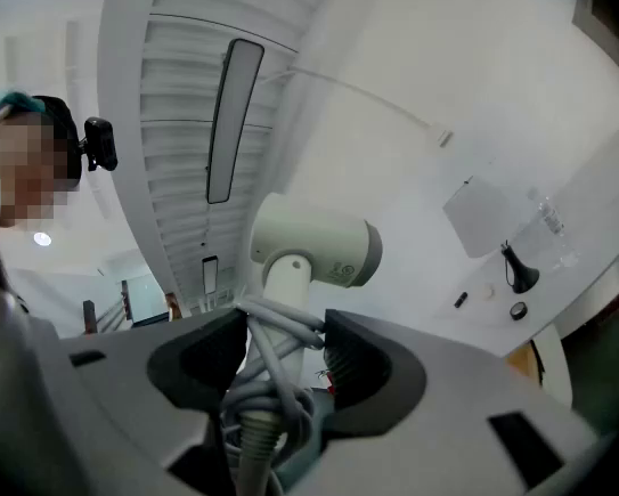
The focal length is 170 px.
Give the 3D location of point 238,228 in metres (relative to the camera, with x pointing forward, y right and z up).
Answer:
(2.451, -1.059, 0.279)

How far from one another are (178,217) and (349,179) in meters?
1.813

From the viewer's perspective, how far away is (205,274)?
227.0 centimetres

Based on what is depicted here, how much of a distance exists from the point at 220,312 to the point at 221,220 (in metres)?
2.325

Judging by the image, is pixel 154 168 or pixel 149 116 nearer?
pixel 149 116

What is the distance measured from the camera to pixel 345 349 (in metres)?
0.077

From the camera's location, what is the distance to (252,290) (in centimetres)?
294.1

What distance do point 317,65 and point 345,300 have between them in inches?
73.06

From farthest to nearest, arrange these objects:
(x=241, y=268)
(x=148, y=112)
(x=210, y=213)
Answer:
(x=241, y=268) → (x=210, y=213) → (x=148, y=112)

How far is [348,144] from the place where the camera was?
3.249 ft

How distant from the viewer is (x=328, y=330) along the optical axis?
9.3 centimetres

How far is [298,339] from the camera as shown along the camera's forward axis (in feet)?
0.297

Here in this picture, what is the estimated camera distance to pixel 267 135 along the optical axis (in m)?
1.488

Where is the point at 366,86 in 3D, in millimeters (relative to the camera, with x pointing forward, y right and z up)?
(754, 369, 939)

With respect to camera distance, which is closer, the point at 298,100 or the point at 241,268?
the point at 298,100

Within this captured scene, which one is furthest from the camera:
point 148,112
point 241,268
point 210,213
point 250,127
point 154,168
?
point 241,268

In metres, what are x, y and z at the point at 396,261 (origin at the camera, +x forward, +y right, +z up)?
(1.027, 0.531, -0.091)

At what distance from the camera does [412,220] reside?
34.95 inches

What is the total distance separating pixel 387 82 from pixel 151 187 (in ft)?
6.525

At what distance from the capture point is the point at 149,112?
69.1cm

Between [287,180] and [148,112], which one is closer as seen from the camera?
[148,112]

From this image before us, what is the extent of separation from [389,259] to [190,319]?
44.59 inches

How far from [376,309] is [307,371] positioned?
1.762 meters
